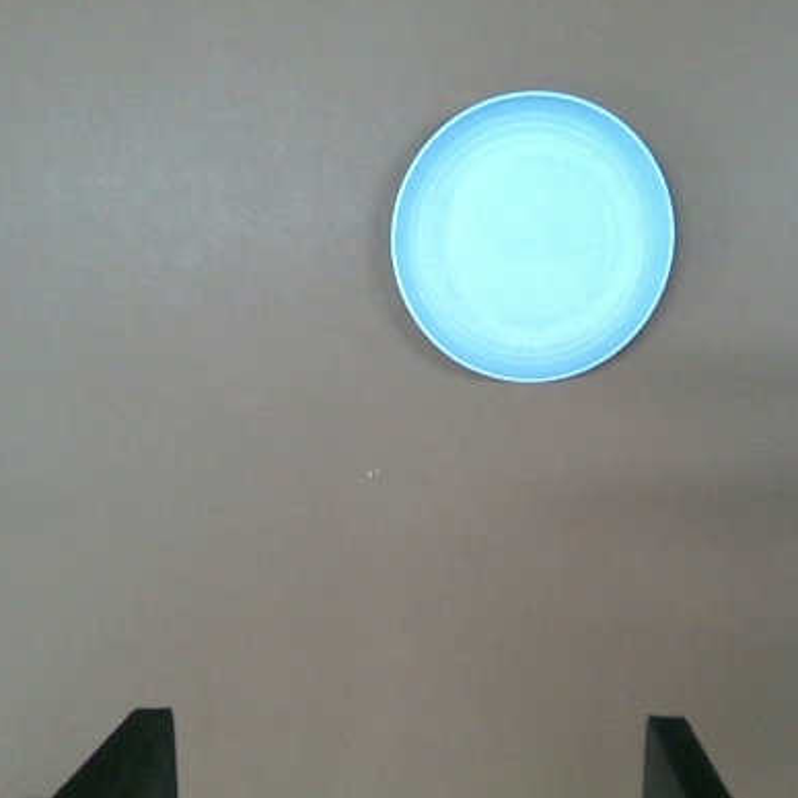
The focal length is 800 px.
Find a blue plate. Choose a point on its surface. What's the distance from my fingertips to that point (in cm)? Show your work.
Where the fingertips would meet: at (411, 762), depth ~ 16.4 cm
Blue plate: at (533, 210), depth ~ 57.2 cm
Ahead = object depth - fingertip depth = 57.2 - 16.4 = 40.8 cm
Right of the fingertips ~ 6.3 cm
Down from the fingertips ~ -24.2 cm
Total distance = sqrt(ahead**2 + right**2 + down**2) = sqrt(40.8**2 + 6.3**2 + (-24.2)**2) = 47.9 cm
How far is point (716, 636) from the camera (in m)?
0.65
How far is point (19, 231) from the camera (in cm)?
59.6
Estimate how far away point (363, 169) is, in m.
0.58
